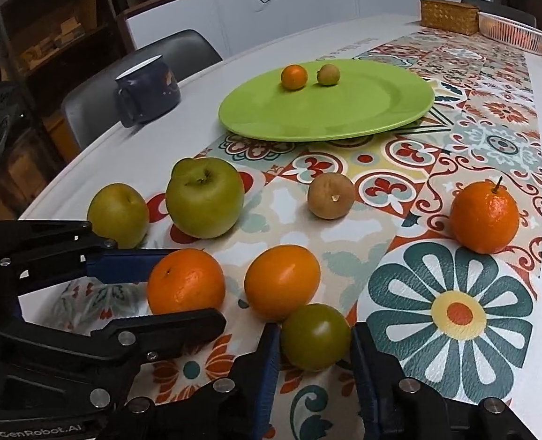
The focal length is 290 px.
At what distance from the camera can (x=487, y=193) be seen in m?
0.117

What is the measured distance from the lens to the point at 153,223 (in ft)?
0.707

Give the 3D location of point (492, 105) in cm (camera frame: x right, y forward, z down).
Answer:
(24.7, 24.4, -14.5)

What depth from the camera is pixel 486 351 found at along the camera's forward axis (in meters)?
0.095

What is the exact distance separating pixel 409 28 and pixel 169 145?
0.726 m

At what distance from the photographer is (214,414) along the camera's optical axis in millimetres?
63

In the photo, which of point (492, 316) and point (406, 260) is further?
point (406, 260)

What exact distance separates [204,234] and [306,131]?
119 millimetres

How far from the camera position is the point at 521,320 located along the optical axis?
97 millimetres

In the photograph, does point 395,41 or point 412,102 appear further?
point 395,41

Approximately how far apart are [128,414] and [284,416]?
0.070 m

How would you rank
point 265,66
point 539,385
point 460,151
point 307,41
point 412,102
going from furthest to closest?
point 307,41
point 265,66
point 412,102
point 460,151
point 539,385

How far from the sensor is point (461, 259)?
131mm

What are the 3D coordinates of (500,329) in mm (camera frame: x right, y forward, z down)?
(108, 98, 50)

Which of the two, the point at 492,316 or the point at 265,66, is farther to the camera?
the point at 265,66

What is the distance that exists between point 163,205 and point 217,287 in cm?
12.5

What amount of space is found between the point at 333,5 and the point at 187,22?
97.9 centimetres

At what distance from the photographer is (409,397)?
0.061 metres

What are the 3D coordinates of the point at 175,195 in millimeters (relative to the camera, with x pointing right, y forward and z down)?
(-56, 162, -15)

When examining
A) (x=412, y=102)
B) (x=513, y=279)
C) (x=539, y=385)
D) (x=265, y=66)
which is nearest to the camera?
(x=539, y=385)

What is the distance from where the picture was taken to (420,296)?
0.125 m

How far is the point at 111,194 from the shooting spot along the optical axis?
17.5 centimetres

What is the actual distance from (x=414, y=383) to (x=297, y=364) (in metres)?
0.051
